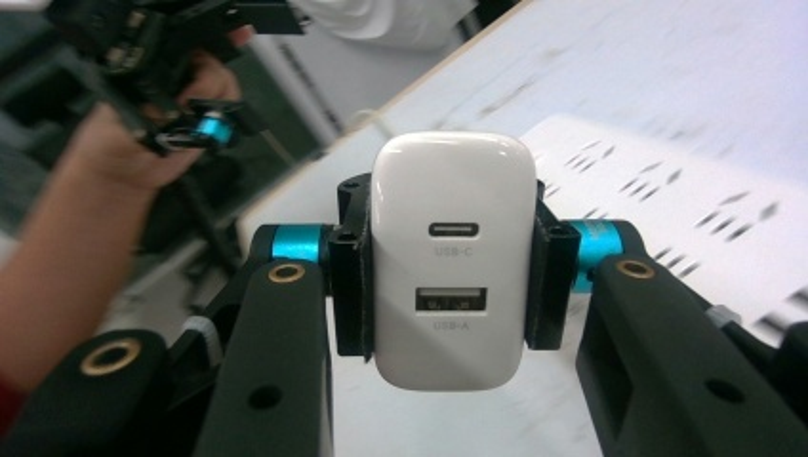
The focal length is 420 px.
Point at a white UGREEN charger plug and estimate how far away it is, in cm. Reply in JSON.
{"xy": [452, 178], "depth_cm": 8.7}
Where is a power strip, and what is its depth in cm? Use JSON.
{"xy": [719, 218], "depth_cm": 16.7}
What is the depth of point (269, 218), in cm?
50.2
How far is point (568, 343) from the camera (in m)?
0.194
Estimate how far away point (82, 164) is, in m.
0.306
